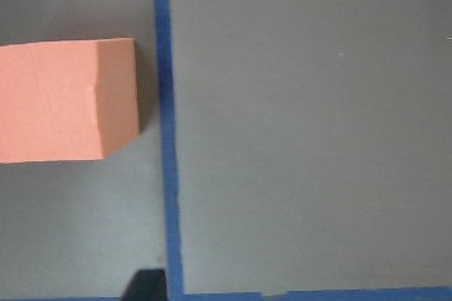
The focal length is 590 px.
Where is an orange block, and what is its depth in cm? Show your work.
Position in the image: (62, 95)
Edge pixels: (59, 42), (66, 159)
Size in pixels = √((66 − 59)² + (159 − 42)²) = 117 px
Physical size ≈ 6.1 cm
Depth = focal length × physical size / size in pixels = 590 × 6.1 / 117 = 30.8 cm
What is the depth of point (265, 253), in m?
0.370
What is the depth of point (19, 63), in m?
0.303
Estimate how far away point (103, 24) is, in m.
0.360
